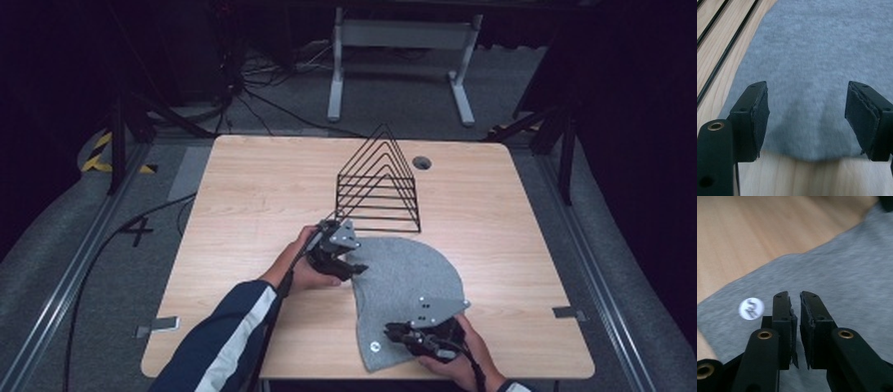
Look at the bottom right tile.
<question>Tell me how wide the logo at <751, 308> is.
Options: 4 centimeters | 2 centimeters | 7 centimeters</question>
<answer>2 centimeters</answer>
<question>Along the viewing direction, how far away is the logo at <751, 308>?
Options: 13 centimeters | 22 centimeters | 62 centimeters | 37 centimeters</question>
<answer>13 centimeters</answer>
